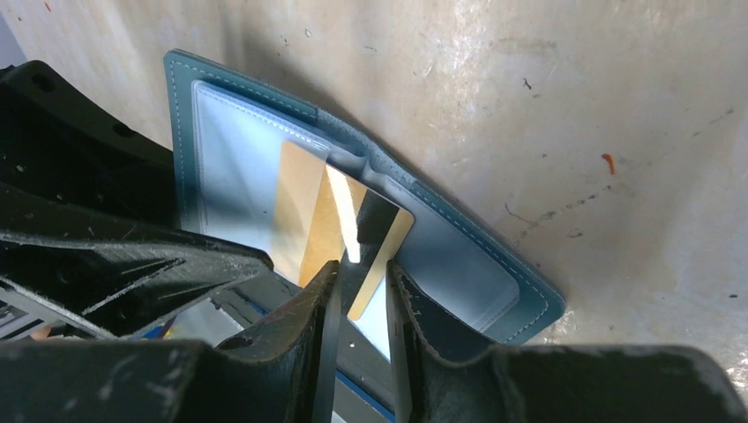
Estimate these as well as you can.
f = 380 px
[INFO] fingertips → the tan credit card @ (336, 219): 2.1 cm
